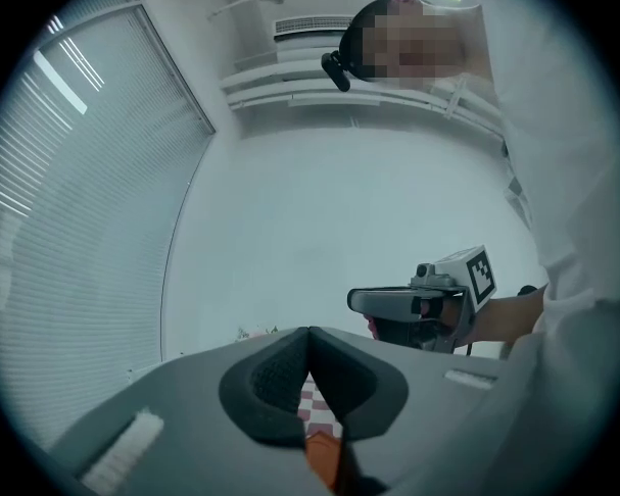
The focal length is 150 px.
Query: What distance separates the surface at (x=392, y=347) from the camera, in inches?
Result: 2.6 in
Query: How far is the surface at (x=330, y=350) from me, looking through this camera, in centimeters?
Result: 7.8 cm
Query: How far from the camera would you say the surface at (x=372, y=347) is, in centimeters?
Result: 6.9 cm
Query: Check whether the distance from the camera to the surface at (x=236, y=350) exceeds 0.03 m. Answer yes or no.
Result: yes
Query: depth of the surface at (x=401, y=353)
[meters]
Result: 0.060 m
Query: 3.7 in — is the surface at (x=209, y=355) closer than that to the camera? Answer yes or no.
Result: yes
